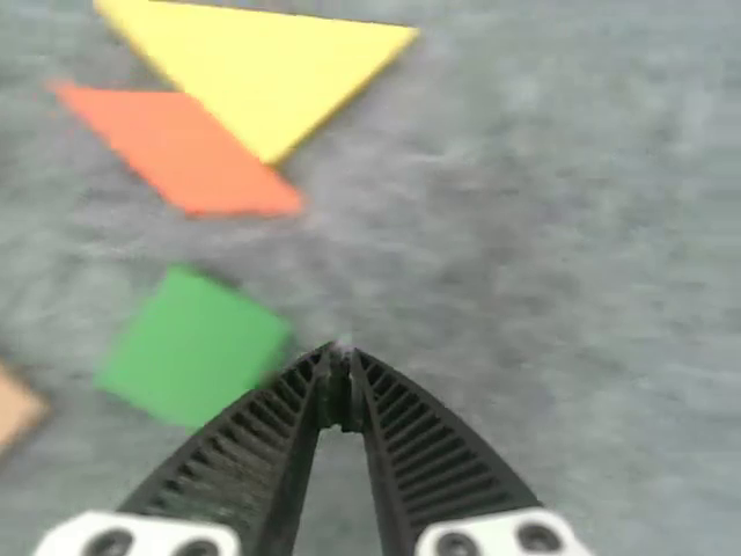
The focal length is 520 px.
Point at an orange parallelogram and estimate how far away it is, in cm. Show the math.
Location: (181, 152)
Edge pixels: (147, 181), (210, 112)
Size in the image = sqrt((210 - 147)**2 + (181 - 112)**2) = 93 px
Actual size ~ 2.7 cm
Distance = focal length * actual size / size in the image = 520 * 2.7 / 93 = 15.1 cm
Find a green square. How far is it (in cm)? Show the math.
Location: (190, 341)
Edge pixels: (161, 419), (232, 291)
Size in the image = sqrt((232 - 161)**2 + (419 - 291)**2) = 146 px
Actual size ~ 3.5 cm
Distance = focal length * actual size / size in the image = 520 * 3.5 / 146 = 12.5 cm
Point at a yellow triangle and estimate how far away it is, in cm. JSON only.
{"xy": [259, 63], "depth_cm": 16.0}
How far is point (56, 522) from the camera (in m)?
0.126
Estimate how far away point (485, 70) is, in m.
0.179
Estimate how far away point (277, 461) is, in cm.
8.9
